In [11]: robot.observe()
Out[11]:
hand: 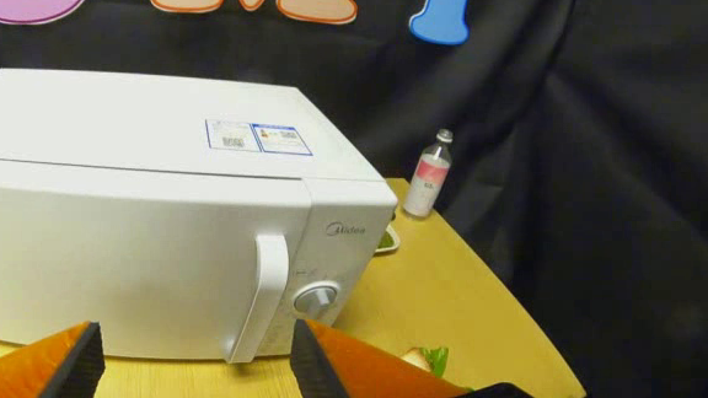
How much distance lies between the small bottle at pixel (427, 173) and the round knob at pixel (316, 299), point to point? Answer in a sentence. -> The 3D distance between the small bottle at pixel (427, 173) and the round knob at pixel (316, 299) comes to 41.4 cm.
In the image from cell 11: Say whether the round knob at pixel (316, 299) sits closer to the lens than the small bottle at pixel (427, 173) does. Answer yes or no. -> yes
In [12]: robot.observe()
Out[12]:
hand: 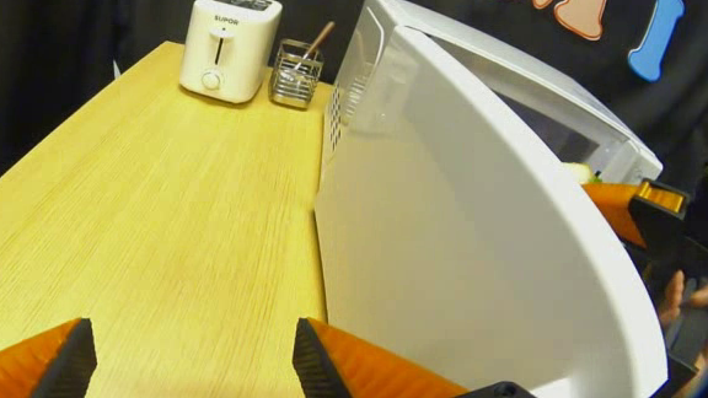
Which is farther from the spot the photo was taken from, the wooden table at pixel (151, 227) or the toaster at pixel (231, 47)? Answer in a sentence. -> Of the wooden table at pixel (151, 227) and the toaster at pixel (231, 47), the more distant from the viewpoint is the toaster.
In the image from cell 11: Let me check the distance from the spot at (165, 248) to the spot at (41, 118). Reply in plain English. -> Straight-line distance, the spot at (165, 248) to the spot at (41, 118): 16.7 cm.
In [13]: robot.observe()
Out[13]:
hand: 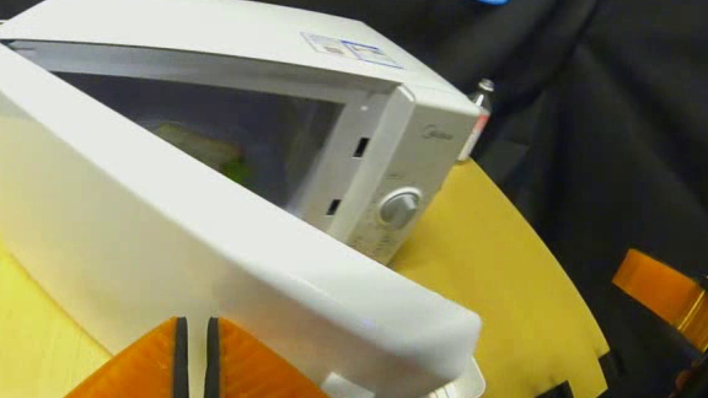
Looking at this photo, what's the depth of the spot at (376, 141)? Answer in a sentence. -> Looking through the camera, the spot at (376, 141) is about 32.9 cm away.
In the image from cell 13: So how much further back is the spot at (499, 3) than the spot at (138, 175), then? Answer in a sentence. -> With the spot at (138, 175) set to zero depth, the spot at (499, 3) sits at 56.6 cm.
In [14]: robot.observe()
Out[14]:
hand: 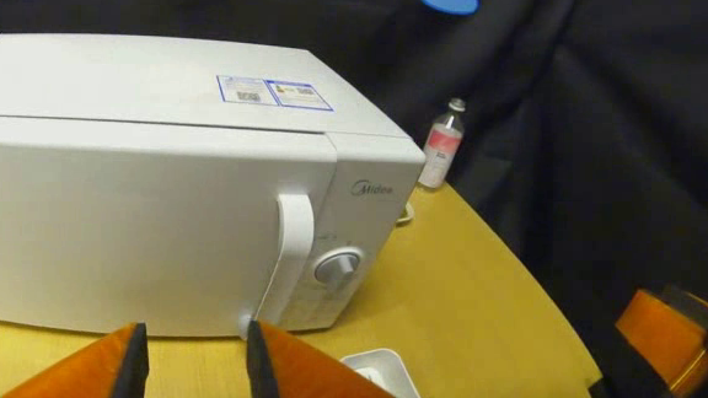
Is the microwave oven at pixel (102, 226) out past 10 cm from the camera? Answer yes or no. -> yes
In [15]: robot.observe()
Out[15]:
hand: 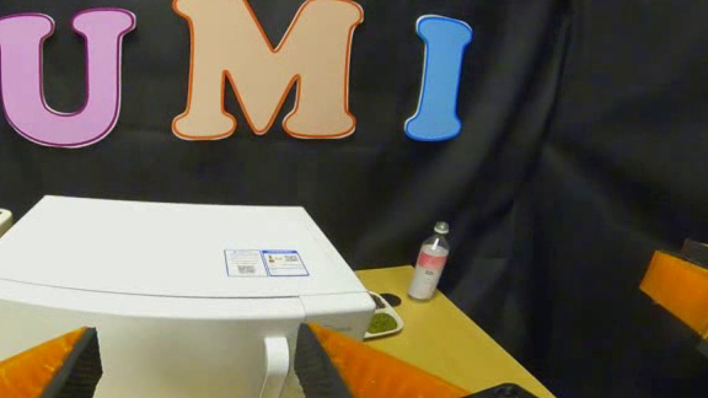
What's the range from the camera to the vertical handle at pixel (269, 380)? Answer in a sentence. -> The camera depth at the vertical handle at pixel (269, 380) is 32.5 cm.
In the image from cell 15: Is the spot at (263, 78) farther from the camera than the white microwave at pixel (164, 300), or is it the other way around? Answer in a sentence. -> Comparing the spot at (263, 78) with the white microwave at pixel (164, 300), the object at greater depth is the spot at (263, 78).
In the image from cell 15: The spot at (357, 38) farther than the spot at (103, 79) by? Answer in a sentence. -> How much farther the spot at (357, 38) is than the spot at (103, 79) from the camera: 13.2 cm.
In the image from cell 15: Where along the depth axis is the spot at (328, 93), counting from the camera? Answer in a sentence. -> The camera sees the spot at (328, 93) at a depth of 70.9 cm.
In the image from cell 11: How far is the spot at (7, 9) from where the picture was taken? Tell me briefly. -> The depth of the spot at (7, 9) is 39.4 cm.
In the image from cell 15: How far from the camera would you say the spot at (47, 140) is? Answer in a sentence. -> The camera sees the spot at (47, 140) at a depth of 57.8 cm.
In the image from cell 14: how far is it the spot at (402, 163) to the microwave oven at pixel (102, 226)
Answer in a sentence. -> The 3D distance between the spot at (402, 163) and the microwave oven at pixel (102, 226) comes to 20.4 cm.
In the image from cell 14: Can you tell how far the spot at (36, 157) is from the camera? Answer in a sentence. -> As far as I can tell, the spot at (36, 157) is 16.3 cm from the camera.
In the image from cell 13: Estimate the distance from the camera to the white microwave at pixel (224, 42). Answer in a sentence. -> The camera depth at the white microwave at pixel (224, 42) is 25.5 cm.
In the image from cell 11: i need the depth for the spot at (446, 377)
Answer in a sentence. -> The spot at (446, 377) lies at roughly 43.7 cm from the camera.
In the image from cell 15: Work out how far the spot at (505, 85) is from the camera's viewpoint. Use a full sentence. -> The distance between the camera and the spot at (505, 85) comes out to 83.5 cm.
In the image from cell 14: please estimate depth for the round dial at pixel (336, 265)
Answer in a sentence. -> As far as I can tell, the round dial at pixel (336, 265) is 30.8 cm from the camera.
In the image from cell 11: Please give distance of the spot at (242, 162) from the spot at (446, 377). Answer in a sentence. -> Measured point to point, the spot at (242, 162) and the spot at (446, 377) are 38.7 cm apart.
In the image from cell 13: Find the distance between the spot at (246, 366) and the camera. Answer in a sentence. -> The camera is separated from the spot at (246, 366) by 11.1 cm.
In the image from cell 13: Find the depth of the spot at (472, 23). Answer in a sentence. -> In camera coordinates, the spot at (472, 23) has a depth of 71.6 cm.
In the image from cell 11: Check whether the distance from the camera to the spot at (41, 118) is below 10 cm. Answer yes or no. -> no
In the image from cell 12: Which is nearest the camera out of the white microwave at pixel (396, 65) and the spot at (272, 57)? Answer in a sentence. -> Looking at the white microwave at pixel (396, 65) and the spot at (272, 57), the camera sits closer to the white microwave at pixel (396, 65).
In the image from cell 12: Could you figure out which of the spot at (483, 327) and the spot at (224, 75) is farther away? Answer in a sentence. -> Comparing how far the spot at (483, 327) and the spot at (224, 75) are from the camera, the farther is the spot at (224, 75).
